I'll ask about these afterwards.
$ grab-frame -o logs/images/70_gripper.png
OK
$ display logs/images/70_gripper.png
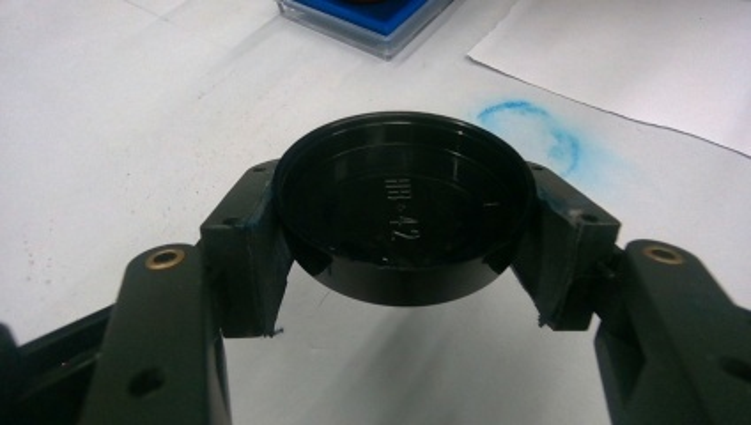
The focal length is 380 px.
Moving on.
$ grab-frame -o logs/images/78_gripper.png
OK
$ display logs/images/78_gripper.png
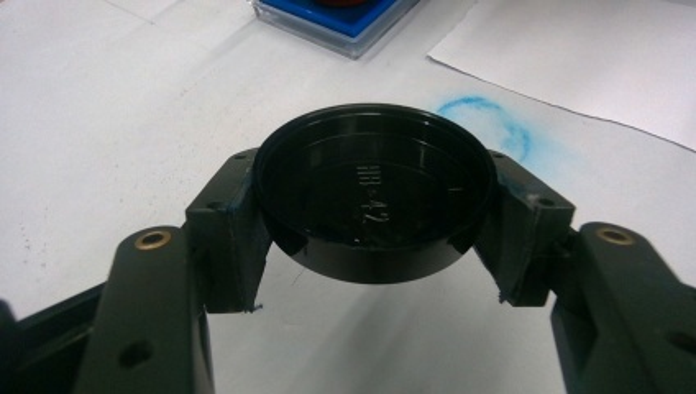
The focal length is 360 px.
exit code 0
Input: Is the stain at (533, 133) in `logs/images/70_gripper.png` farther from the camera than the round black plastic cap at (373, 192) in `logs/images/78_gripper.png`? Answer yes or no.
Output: yes
